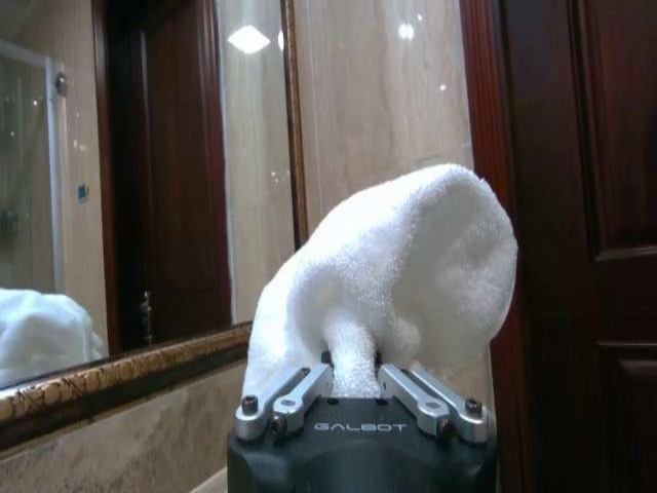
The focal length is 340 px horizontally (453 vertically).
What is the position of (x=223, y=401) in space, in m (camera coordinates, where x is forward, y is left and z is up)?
(0.567, 0.187, -0.193)

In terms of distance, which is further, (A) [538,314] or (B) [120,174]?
(B) [120,174]

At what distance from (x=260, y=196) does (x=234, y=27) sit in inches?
16.59

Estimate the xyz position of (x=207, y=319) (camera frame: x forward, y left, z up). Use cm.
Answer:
(126.9, 47.6, -20.2)

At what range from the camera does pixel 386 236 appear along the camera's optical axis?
0.629 feet

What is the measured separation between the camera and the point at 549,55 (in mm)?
715

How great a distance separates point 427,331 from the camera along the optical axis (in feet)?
0.702

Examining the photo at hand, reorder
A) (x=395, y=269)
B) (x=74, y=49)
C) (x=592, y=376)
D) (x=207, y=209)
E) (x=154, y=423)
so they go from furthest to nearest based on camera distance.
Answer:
(x=74, y=49), (x=207, y=209), (x=592, y=376), (x=154, y=423), (x=395, y=269)

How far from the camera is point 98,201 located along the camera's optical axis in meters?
1.493

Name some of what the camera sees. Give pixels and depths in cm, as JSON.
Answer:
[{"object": "towel", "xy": [406, 273], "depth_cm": 19.6}]

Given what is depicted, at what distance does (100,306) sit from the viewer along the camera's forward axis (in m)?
1.448

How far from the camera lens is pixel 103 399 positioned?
413mm

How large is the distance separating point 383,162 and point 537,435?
54.0 cm

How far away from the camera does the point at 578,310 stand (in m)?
0.687

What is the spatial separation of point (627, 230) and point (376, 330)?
0.715m

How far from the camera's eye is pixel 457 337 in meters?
0.217

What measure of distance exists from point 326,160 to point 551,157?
20.28 inches

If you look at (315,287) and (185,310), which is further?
(185,310)
